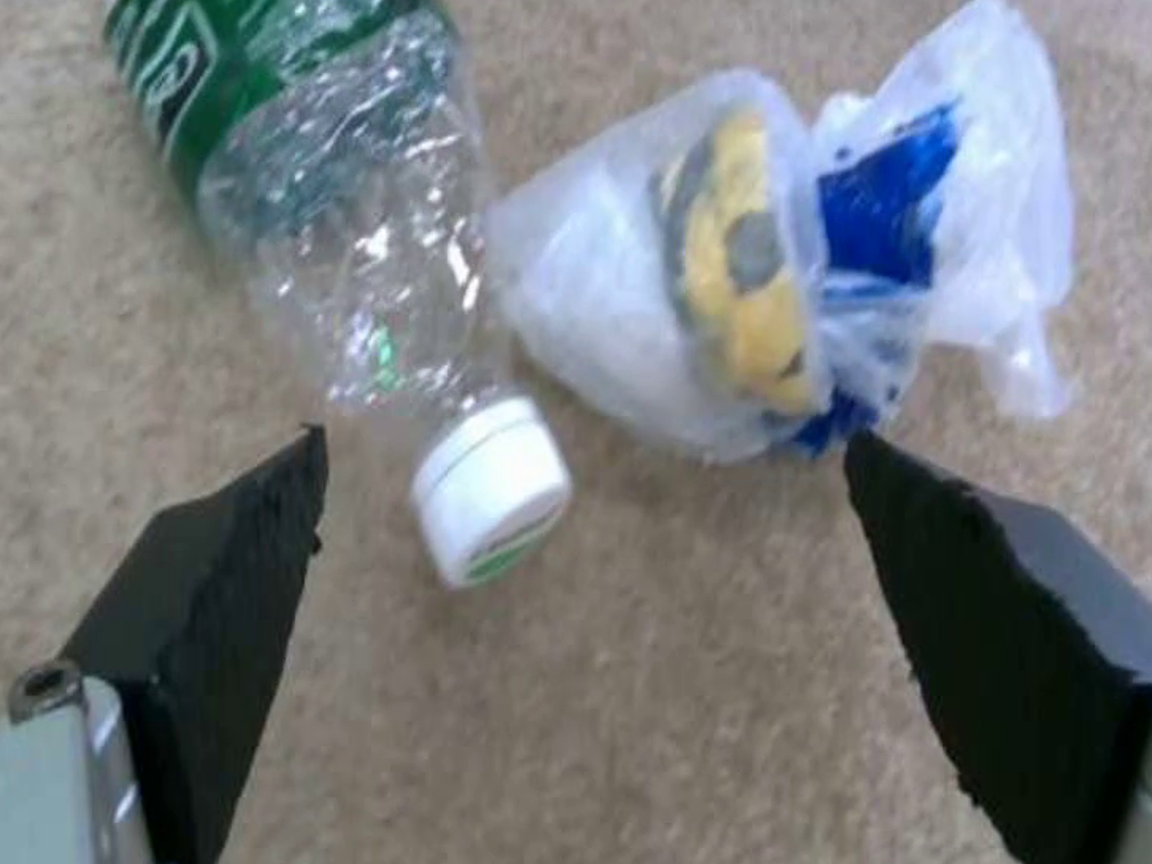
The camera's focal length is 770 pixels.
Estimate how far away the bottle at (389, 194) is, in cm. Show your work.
Actual size ~ 6.2 cm
Edge pixels: (246, 271), (481, 146)
Apparent size = sqrt((481 - 246)**2 + (271 - 146)**2) = 266 px
Distance = focal length * actual size / apparent size = 770 * 6.2 / 266 = 17.9 cm
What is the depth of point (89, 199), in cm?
20.1
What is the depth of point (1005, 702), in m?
0.096
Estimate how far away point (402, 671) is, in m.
0.181
